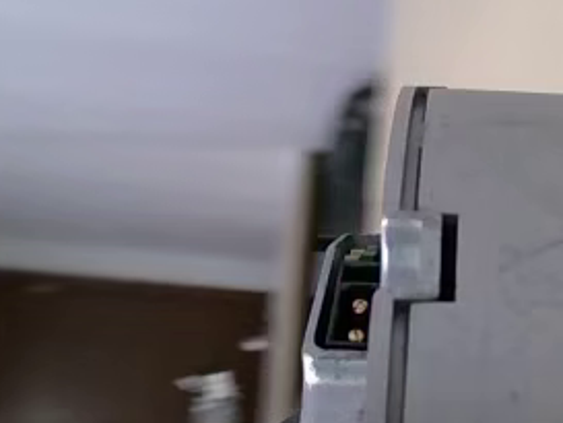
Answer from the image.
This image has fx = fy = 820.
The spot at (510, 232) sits 7 cm from the camera.
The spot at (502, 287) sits 6 cm from the camera.
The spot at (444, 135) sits 8 cm from the camera.
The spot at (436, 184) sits 7 cm from the camera.
